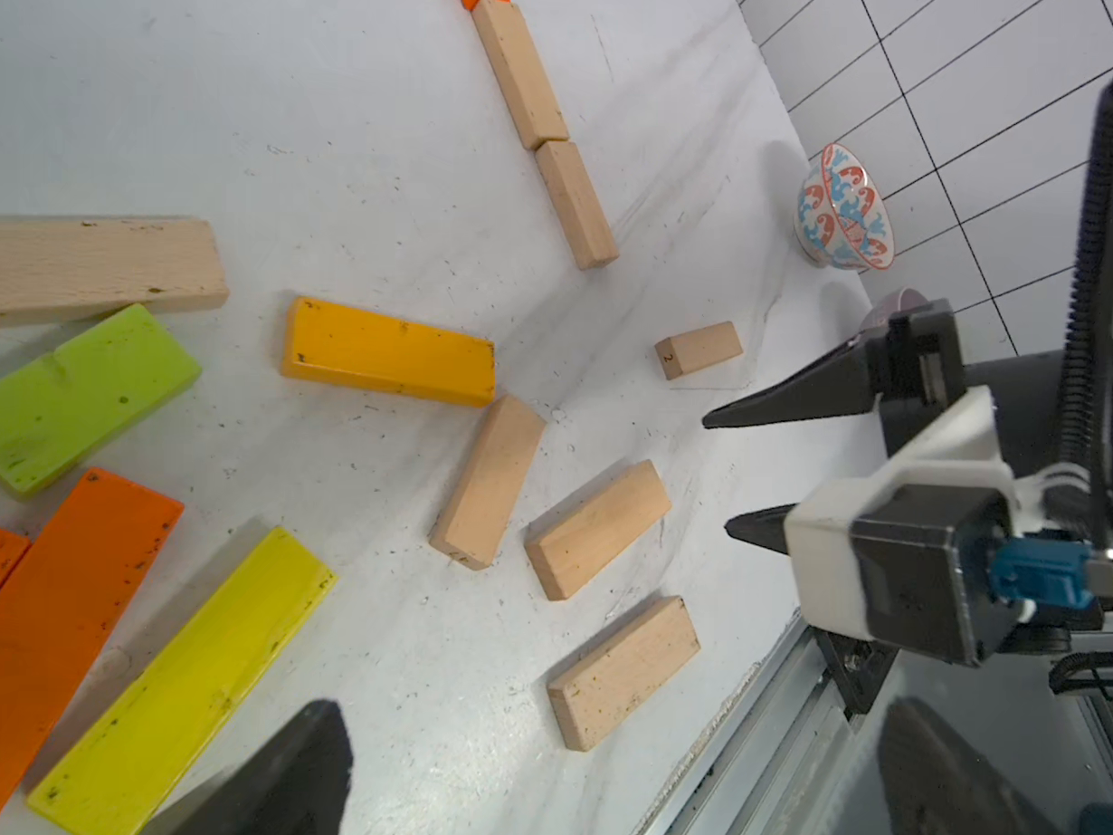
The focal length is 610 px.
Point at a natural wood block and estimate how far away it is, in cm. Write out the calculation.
Position in the image: (626, 670)
Edge pixels: (602, 643), (644, 699)
Span in the image = sqrt((644 - 602)^2 + (699 - 643)^2) = 70 px
Physical span: about 3.4 cm
Distance = focal length * physical span / span in the image = 610 * 3.4 / 70 = 29.6 cm
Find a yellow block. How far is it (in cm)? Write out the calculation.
Position in the image: (108, 788)
Edge pixels: (152, 663), (222, 724)
Span in the image = sqrt((222 - 152)^2 + (724 - 663)^2) = 93 px
Physical span: about 2.8 cm
Distance = focal length * physical span / span in the image = 610 * 2.8 / 93 = 18.4 cm
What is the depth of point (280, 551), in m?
0.216
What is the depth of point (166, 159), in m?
0.241
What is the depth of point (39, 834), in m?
0.169
